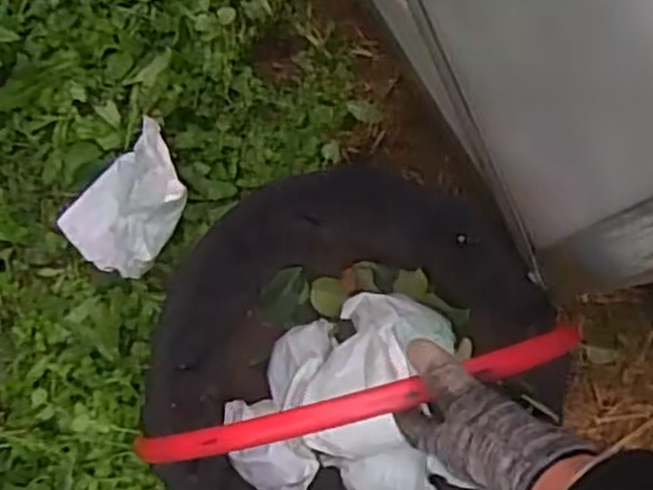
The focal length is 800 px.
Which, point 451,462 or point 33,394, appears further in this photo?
point 33,394

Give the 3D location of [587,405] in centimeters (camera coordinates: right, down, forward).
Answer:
(29.7, 18.3, 92.4)

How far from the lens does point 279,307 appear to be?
90.0 centimetres

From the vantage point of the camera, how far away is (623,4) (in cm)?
39.6

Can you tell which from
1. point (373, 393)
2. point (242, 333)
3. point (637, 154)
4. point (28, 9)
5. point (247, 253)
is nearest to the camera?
point (637, 154)

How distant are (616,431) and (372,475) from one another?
0.979ft

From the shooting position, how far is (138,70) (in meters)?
0.96

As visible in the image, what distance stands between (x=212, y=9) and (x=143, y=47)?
9.7cm

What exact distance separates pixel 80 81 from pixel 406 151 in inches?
16.15

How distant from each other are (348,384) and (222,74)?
415 mm

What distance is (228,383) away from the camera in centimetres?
88.1

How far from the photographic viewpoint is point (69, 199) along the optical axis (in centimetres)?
95.0

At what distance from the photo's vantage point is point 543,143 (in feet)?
1.98

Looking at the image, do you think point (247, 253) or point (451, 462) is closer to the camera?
point (451, 462)

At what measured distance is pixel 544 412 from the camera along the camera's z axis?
18.81 inches

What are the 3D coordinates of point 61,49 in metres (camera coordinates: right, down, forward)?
(-0.331, -0.244, 0.983)

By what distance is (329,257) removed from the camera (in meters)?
0.89

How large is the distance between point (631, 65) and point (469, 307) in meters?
0.44

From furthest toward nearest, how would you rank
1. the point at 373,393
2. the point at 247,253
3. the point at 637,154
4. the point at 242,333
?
the point at 242,333 → the point at 247,253 → the point at 373,393 → the point at 637,154

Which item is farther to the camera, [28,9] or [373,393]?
[28,9]

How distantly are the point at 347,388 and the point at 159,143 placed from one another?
340mm

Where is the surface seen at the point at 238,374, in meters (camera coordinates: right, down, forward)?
(-0.099, 0.145, 0.890)

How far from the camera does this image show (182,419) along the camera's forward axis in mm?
742
